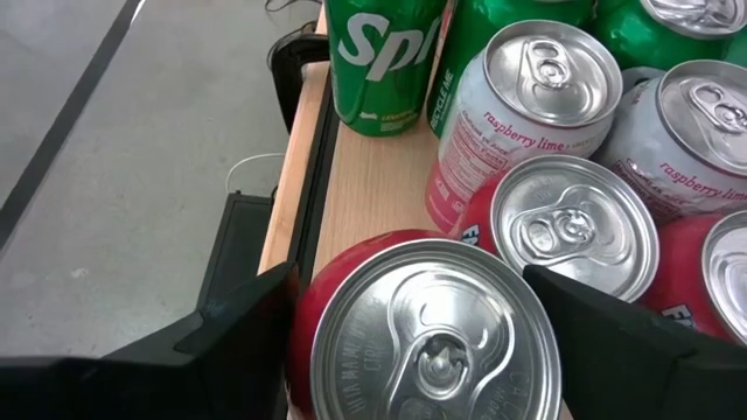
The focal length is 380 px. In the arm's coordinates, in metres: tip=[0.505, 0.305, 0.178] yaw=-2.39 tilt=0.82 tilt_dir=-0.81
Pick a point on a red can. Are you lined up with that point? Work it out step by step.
Red can: at (416, 333)
Where the gripper would land if lowered vertically: (411, 279)
Offset right in the picture ≈ -0.001 m
Offset up in the picture ≈ -0.019 m
Picture right, in the arm's axes = (cos(yaw), sin(yaw)) = (cos(-2.39), sin(-2.39)) = (-0.731, -0.683)
Picture up, in the arm's axes = (-sin(yaw), cos(yaw)) = (0.683, -0.731)
Move = offset right · picture right + offset up · picture up = -0.001 · (-0.731, -0.683) + (-0.019) · (0.683, -0.731) = (-0.012, 0.015) m
New position = tip + move = (0.505, 0.305) + (-0.012, 0.015) = (0.493, 0.320) m
Distance to move = √((-0.012)² + 0.015²) = 0.019 m
Lined up (within 0.02 m)? 0.019 < 0.02, so yes
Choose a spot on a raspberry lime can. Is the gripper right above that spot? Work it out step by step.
Raspberry lime can: at (526, 111)
Where the gripper would land if lowered vertically: (411, 279)
Offset right in the picture ≈ 0.045 m
Offset up in the picture ≈ 0.062 m
Picture right, in the arm's axes = (cos(yaw), sin(yaw)) = (cos(-2.39), sin(-2.39)) = (-0.731, -0.683)
Picture up, in the arm's axes = (-sin(yaw), cos(yaw)) = (0.683, -0.731)
Move = offset right · picture right + offset up · picture up = 0.045 · (-0.731, -0.683) + 0.062 · (0.683, -0.731) = (0.009, -0.076) m
New position = tip + move = (0.505, 0.305) + (0.009, -0.076) = (0.514, 0.229) m
Distance to move = √(0.009² + (-0.076)²) = 0.077 m
Lined up (within 0.02 m)? 0.077 ≥ 0.02, so no
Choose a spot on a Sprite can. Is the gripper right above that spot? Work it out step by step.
Sprite can: at (379, 58)
Where the gripper would land if lowered vertically: (411, 279)
Offset right in the picture ≈ -0.009 m
Offset up in the picture ≈ 0.128 m
Picture right, in the arm's axes = (cos(yaw), sin(yaw)) = (cos(-2.39), sin(-2.39)) = (-0.731, -0.683)
Picture up, in the arm's axes = (-sin(yaw), cos(yaw)) = (0.683, -0.731)
Move = offset right · picture right + offset up · picture up = -0.009 · (-0.731, -0.683) + 0.128 · (0.683, -0.731) = (0.094, -0.087) m
New position = tip + move = (0.505, 0.305) + (0.094, -0.087) = (0.599, 0.218) m
Distance to move = √(0.094² + (-0.087)²) = 0.128 m
Lined up (within 0.02 m)? 0.128 ≥ 0.02, so no
